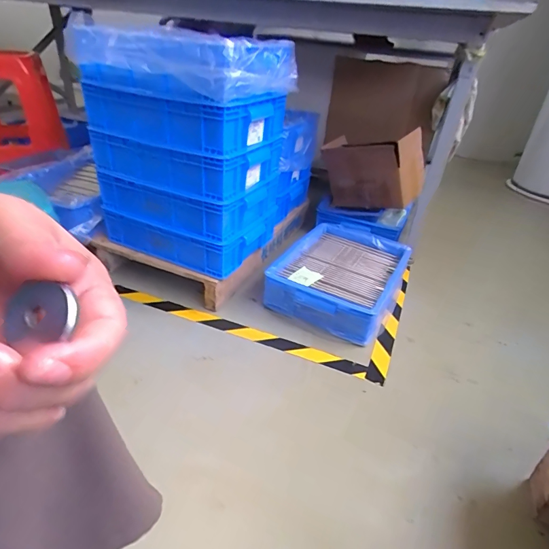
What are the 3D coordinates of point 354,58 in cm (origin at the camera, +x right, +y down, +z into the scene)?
(35.5, -96.2, 174.2)

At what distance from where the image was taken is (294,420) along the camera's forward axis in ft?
2.601

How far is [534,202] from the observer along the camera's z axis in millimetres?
2138

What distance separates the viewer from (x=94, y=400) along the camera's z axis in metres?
0.310

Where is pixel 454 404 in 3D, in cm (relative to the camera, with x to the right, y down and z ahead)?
(40.0, 29.0, 87.3)

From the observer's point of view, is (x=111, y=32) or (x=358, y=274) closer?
(x=111, y=32)

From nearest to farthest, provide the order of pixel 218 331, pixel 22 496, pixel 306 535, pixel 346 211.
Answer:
pixel 22 496 → pixel 306 535 → pixel 218 331 → pixel 346 211

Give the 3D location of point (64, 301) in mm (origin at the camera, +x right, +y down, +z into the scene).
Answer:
(-75, 10, 140)

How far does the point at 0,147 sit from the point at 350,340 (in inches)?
68.43

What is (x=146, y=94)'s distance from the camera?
87.5 centimetres

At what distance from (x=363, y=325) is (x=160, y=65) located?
734 millimetres

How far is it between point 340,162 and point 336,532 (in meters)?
1.188

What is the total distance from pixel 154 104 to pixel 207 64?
0.587 feet

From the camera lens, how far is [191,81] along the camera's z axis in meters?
0.800

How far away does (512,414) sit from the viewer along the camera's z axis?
2.756 feet

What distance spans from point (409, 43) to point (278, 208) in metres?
1.001

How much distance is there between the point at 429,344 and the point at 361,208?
59.6cm

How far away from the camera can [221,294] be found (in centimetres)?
106.4

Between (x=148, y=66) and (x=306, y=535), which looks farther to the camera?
(x=148, y=66)

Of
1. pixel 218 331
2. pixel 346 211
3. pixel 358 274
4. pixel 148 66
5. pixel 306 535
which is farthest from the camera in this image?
pixel 346 211

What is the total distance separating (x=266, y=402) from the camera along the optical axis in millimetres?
831

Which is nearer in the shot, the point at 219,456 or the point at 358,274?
the point at 219,456

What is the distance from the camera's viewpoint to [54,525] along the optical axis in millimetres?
334
